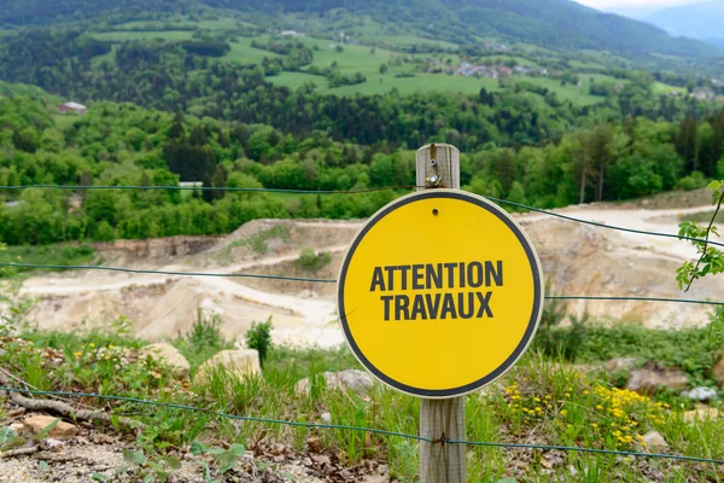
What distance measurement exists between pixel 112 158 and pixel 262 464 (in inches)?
2739

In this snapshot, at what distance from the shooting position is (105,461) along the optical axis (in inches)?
123

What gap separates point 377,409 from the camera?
3.75 m

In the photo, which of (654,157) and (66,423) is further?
(654,157)

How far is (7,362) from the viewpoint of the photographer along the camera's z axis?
3998 millimetres

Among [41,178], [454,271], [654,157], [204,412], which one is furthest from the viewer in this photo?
[41,178]

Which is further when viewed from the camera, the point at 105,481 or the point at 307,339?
the point at 307,339

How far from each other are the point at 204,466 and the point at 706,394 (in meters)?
9.14

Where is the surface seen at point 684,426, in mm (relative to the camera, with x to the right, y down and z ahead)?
(2151, 1234, 3852)

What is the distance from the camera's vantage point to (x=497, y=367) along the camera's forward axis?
203 cm

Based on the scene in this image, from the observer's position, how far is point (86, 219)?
47.4 metres

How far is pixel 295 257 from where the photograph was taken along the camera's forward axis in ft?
111

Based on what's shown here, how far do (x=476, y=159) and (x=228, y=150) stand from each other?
33399 mm

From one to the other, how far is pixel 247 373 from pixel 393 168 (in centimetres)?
5237

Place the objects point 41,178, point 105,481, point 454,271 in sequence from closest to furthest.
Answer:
point 454,271, point 105,481, point 41,178

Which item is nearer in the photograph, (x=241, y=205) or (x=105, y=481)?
(x=105, y=481)

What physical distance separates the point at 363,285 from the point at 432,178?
0.48 meters

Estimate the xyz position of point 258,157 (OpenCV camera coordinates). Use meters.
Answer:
(-12.82, -10.42, 71.81)

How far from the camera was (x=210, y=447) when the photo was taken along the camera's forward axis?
3.28 meters

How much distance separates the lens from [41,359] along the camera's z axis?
4164 millimetres

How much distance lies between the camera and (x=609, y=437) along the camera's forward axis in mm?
3592

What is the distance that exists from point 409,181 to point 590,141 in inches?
624

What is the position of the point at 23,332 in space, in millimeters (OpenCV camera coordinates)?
(-3539, 953, 6043)
